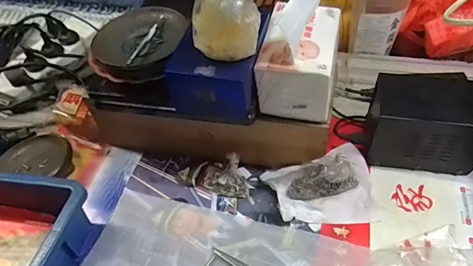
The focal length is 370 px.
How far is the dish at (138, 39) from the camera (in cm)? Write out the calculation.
Opposite edges: (90, 43), (180, 43)
True span ≈ 11.2 cm
Span in the image = 180 − 90 = 90 px
Depth = focal length × true span ÷ span in the image = 370 × 11.2 ÷ 90 = 46.0 cm
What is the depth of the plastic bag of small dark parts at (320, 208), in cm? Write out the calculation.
Opposite edges: (260, 179), (371, 180)
True span ≈ 15.0 cm
Span in the image = √((371 − 260)² + (180 − 179)²) = 111 px
Depth = focal length × true span ÷ span in the image = 370 × 15.0 ÷ 111 = 50.0 cm
